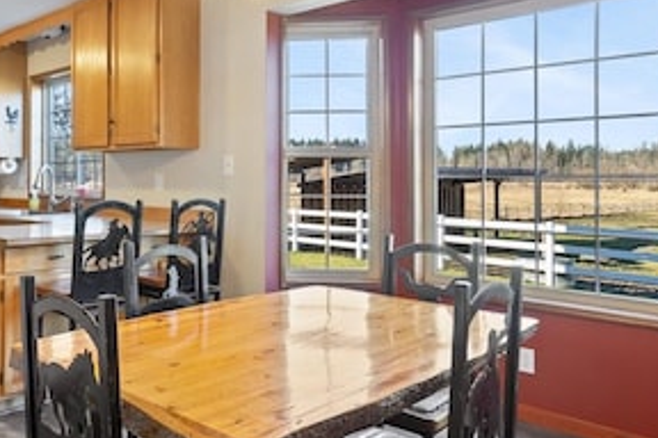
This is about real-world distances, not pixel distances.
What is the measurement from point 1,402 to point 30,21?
308 centimetres

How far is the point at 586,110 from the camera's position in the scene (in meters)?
3.13

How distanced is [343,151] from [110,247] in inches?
59.2

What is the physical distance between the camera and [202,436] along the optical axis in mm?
1094

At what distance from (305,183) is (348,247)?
0.45 metres

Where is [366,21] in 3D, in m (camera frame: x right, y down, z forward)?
(0.20, -1.14, 3.57)

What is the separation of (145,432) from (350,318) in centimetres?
97

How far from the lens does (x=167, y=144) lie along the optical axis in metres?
3.62

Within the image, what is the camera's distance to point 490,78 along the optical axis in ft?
11.0

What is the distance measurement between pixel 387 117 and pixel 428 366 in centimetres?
220

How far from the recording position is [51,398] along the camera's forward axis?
4.21 feet

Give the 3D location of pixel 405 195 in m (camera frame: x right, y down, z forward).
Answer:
(0.40, -0.14, 3.54)

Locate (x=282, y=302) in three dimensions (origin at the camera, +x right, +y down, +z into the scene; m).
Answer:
(-0.18, 0.29, 2.24)

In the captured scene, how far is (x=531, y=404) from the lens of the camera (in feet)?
10.8

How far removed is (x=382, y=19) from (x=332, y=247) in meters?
1.34

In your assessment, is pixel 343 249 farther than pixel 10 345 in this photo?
Yes

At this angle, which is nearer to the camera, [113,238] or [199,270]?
[199,270]

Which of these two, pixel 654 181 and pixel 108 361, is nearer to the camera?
pixel 108 361

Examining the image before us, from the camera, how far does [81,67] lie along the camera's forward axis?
4.11 meters

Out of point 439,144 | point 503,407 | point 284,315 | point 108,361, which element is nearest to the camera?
point 108,361

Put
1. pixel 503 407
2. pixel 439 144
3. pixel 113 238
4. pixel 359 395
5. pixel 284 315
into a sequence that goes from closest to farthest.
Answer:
pixel 359 395
pixel 503 407
pixel 284 315
pixel 113 238
pixel 439 144

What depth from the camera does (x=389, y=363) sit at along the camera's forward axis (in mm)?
1575

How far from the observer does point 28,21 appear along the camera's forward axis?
460cm
